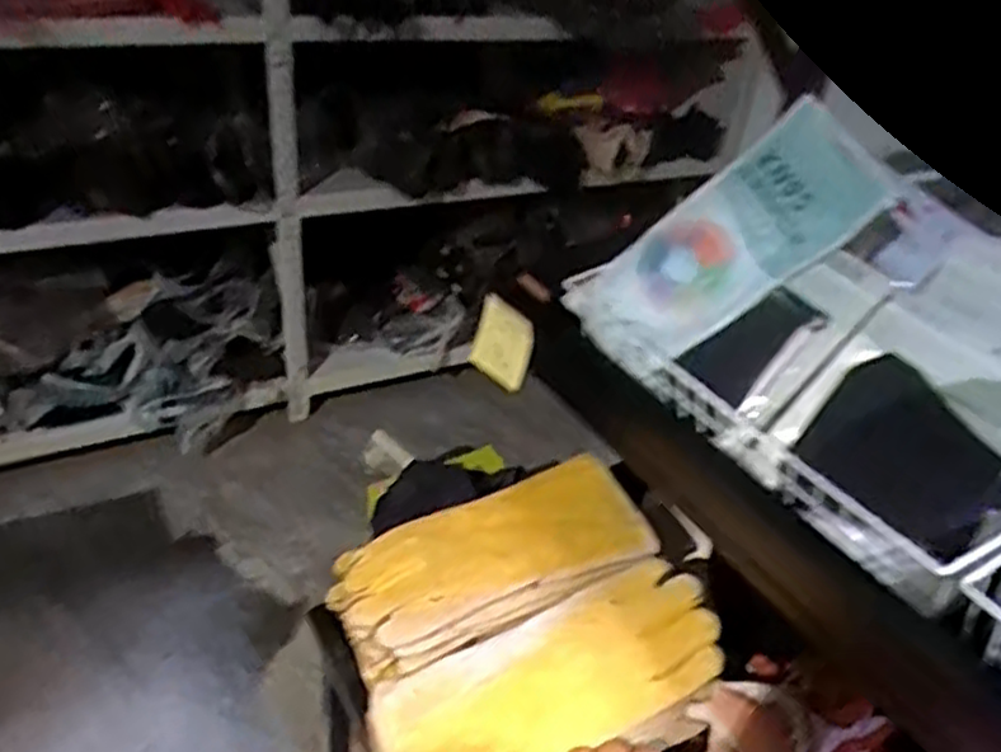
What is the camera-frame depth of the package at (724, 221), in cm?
71.9
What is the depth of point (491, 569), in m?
0.853
